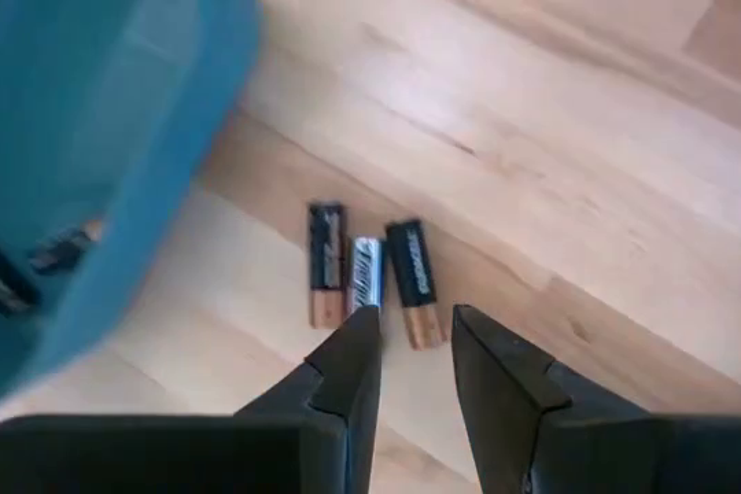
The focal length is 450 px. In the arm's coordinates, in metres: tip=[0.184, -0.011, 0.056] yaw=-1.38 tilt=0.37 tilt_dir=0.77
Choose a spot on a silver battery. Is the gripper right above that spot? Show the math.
Silver battery: pixel (367, 247)
Where the gripper would land: (432, 293)
Error right in the picture ≈ -0.024 m
Error up in the picture ≈ 0.016 m
Picture right, in the arm's axes = (cos(yaw), sin(yaw)) = (cos(-1.38), sin(-1.38)) = (0.190, -0.982)
Picture up, in the arm's axes = (-sin(yaw), cos(yaw)) = (0.982, 0.190)
Move = error right · picture right + error up · picture up = -0.024 · (0.190, -0.982) + 0.016 · (0.982, 0.190) = (0.011, 0.027) m
Target = tip + move = (0.184, -0.011) + (0.011, 0.027) = (0.195, 0.016) m
Length of the move = √(0.011² + 0.027²) = 0.029 m
Lined up (within 0.02 m)? 0.029 ≥ 0.02, so no
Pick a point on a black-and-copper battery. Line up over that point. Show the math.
Black-and-copper battery: pixel (406, 239)
Where the gripper would land: (432, 293)
Error right in the picture ≈ -0.010 m
Error up in the picture ≈ 0.019 m
Picture right, in the arm's axes = (cos(yaw), sin(yaw)) = (cos(-1.38), sin(-1.38)) = (0.190, -0.982)
Picture up, in the arm's axes = (-sin(yaw), cos(yaw)) = (0.982, 0.190)
Move = error right · picture right + error up · picture up = -0.010 · (0.190, -0.982) + 0.019 · (0.982, 0.190) = (0.017, 0.013) m
Target = tip + move = (0.184, -0.011) + (0.017, 0.013) = (0.201, 0.002) m
Length of the move = √(0.017² + 0.013²) = 0.021 m
Lined up to begin with (within 0.02 m)? 0.021 ≥ 0.02, so no
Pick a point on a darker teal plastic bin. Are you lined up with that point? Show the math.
Darker teal plastic bin: pixel (83, 88)
Where the gripper would land: (432, 293)
Error right in the picture ≈ -0.151 m
Error up in the picture ≈ 0.084 m
Picture right, in the arm's axes = (cos(yaw), sin(yaw)) = (cos(-1.38), sin(-1.38)) = (0.190, -0.982)
Picture up, in the arm's axes = (-sin(yaw), cos(yaw)) = (0.982, 0.190)
Move = error right · picture right + error up · picture up = -0.151 · (0.190, -0.982) + 0.084 · (0.982, 0.190) = (0.054, 0.164) m
Target = tip + move = (0.184, -0.011) + (0.054, 0.164) = (0.238, 0.153) m
Length of the move = √(0.054² + 0.164²) = 0.173 m
Lined up (within 0.02 m)? 0.173 ≥ 0.02, so no
